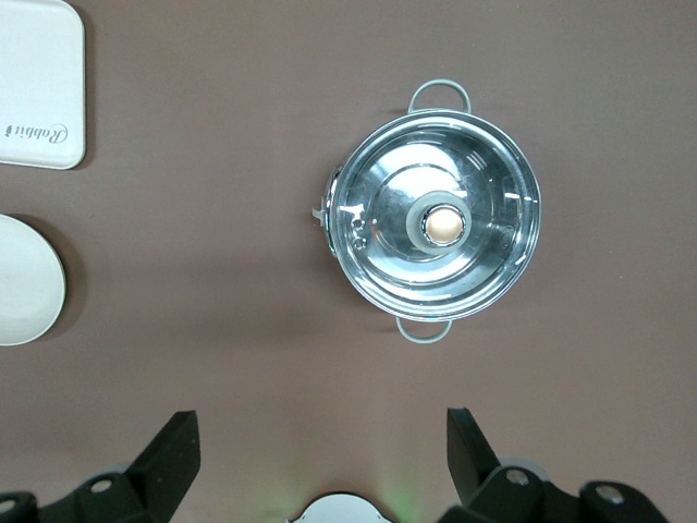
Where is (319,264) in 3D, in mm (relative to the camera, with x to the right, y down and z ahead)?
(-47, 1, 625)

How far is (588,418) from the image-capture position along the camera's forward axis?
0.67 meters

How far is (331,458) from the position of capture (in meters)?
0.68

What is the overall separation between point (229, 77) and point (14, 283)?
0.45 metres

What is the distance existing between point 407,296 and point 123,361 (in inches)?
18.15

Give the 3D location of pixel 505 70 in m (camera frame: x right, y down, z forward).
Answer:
(0.212, -0.265, 0.575)

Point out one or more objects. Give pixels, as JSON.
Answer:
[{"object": "glass lid", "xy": [436, 223]}]

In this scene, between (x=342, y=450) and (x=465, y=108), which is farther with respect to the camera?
(x=342, y=450)

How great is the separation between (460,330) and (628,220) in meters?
0.29

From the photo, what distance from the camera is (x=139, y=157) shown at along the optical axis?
60.0 cm

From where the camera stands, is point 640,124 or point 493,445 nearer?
point 640,124

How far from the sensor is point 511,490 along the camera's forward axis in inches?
3.88

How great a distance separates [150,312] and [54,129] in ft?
0.96

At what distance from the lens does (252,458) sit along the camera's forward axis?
68.3cm

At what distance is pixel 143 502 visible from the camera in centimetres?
10.9

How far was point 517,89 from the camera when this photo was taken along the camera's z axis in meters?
0.58

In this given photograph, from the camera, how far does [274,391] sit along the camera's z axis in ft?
2.17
